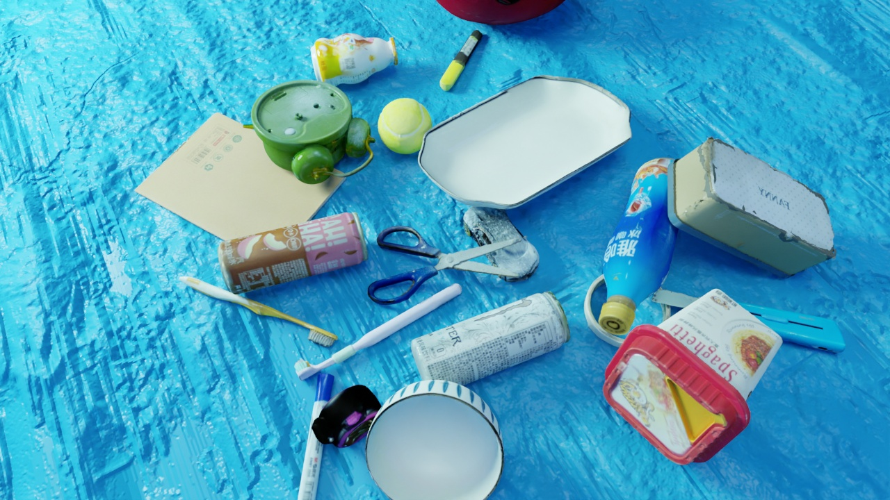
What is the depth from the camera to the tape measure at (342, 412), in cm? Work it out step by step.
Edges: (318, 440), (374, 395)
Actual size parallel to the image plane: about 6.6 cm
Apparent size = sqrt((374 - 318)^2 + (440 - 395)^2) = 72 px
Focal length: about 640 px
Depth = focal length * actual size / apparent size = 640 * 6.6 / 72 = 58.7 cm
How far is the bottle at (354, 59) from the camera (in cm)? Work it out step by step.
Edges: (312, 64), (396, 49)
Actual size parallel to the image plane: about 11.1 cm
Apparent size = sqrt((396 - 312)^2 + (64 - 49)^2) = 85 px
Depth = focal length * actual size / apparent size = 640 * 11.1 / 85 = 83.6 cm
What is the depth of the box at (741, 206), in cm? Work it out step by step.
Edges: (668, 169), (834, 245)
Actual size parallel to the image plane: about 18.5 cm
Apparent size = sqrt((834 - 668)^2 + (245 - 169)^2) = 183 px
Depth = focal length * actual size / apparent size = 640 * 18.5 / 183 = 64.7 cm
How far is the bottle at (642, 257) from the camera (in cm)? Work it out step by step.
Edges: (669, 159), (611, 334)
Actual size parallel to the image plane: about 18.8 cm
Apparent size = sqrt((669 - 611)^2 + (334 - 159)^2) = 184 px
Depth = focal length * actual size / apparent size = 640 * 18.8 / 184 = 65.4 cm
